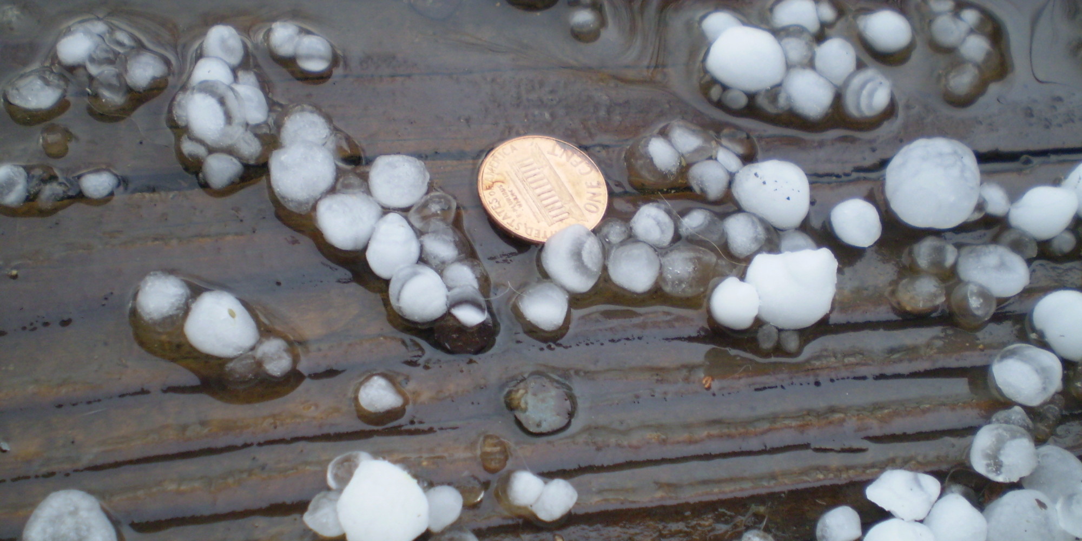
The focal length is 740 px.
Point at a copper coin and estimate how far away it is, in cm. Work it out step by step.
Pixel: (541, 187)
Edges: (477, 177), (607, 196)
Apparent size = √((607 - 477)² + (196 - 177)²) = 131 px
True size ≈ 2.0 cm
Distance = focal length · true size / apparent size = 740 · 2.0 / 131 = 11.3 cm
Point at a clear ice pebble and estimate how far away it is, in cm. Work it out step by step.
Pixel: (932, 183)
Edges: (886, 192), (979, 173)
Apparent size = √((979 - 886)² + (192 - 173)²) = 95 px
True size ≈ 1.4 cm
Distance = focal length · true size / apparent size = 740 · 1.4 / 95 = 10.9 cm
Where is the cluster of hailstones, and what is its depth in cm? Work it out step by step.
Pixel: (211, 327)
Edges: (139, 290), (291, 368)
Apparent size = √((291 - 139)² + (368 - 290)²) = 171 px
True size ≈ 2.3 cm
Distance = focal length · true size / apparent size = 740 · 2.3 / 171 = 10.0 cm
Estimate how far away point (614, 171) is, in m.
0.12
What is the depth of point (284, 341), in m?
0.10
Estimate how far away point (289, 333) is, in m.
0.10
